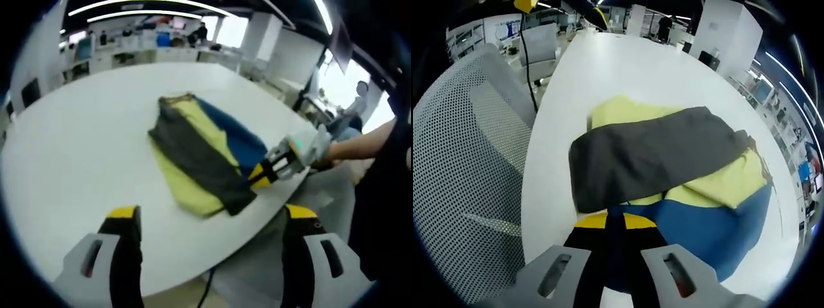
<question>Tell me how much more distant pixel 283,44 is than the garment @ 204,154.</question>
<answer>about 291.9 cm</answer>
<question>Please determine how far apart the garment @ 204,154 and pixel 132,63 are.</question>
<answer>about 443.0 cm</answer>
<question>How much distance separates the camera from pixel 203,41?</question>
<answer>about 284.1 cm</answer>
